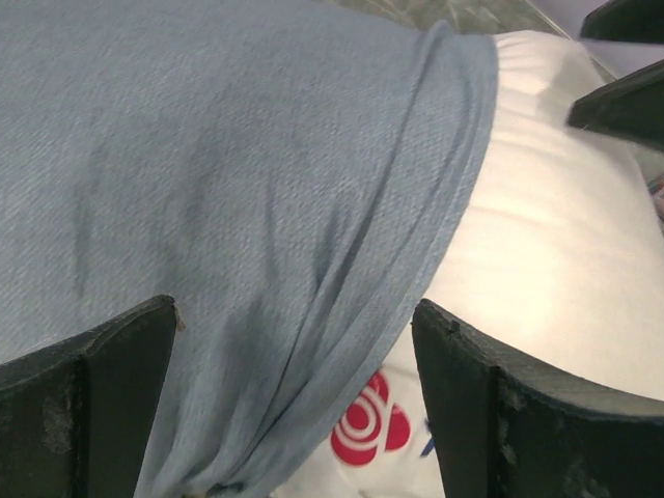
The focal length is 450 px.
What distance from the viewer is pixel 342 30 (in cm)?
24.5

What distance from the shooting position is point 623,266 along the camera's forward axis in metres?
0.201

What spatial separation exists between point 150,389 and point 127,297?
2.53 inches

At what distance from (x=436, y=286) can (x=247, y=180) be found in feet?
0.301

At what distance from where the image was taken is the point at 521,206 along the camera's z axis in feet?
0.658

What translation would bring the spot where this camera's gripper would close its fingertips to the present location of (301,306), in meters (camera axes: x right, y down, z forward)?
(0.001, 0.006, 0.037)

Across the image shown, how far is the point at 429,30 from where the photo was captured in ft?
0.843

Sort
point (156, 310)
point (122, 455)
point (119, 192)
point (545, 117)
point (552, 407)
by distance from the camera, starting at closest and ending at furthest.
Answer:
point (552, 407), point (122, 455), point (156, 310), point (119, 192), point (545, 117)

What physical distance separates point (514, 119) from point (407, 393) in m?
0.140

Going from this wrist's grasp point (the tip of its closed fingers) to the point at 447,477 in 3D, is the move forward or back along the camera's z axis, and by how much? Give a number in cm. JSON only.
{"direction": "back", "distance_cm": 3.7}

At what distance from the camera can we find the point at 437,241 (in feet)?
0.632

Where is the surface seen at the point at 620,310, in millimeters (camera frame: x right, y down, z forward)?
(121, 26, 193)

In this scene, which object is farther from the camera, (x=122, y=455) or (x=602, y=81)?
(x=602, y=81)

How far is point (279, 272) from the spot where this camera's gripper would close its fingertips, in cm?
3.9

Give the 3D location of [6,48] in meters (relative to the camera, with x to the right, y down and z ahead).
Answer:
(-0.156, -0.096, 0.206)

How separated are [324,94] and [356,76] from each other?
0.076 feet

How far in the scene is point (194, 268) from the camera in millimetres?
179

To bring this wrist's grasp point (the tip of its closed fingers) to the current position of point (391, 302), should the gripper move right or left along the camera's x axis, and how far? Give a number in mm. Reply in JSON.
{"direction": "right", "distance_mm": 38}

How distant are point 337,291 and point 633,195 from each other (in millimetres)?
154

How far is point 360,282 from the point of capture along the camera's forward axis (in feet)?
0.613

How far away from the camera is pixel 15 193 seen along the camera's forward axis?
0.593 feet

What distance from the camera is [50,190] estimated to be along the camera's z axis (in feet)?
0.593

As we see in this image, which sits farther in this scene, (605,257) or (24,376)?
(605,257)

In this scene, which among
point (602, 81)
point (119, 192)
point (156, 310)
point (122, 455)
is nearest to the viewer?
point (122, 455)

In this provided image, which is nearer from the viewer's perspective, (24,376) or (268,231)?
(24,376)

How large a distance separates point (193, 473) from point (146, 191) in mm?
127

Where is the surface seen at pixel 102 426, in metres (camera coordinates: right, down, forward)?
(-0.050, 0.039, 0.095)
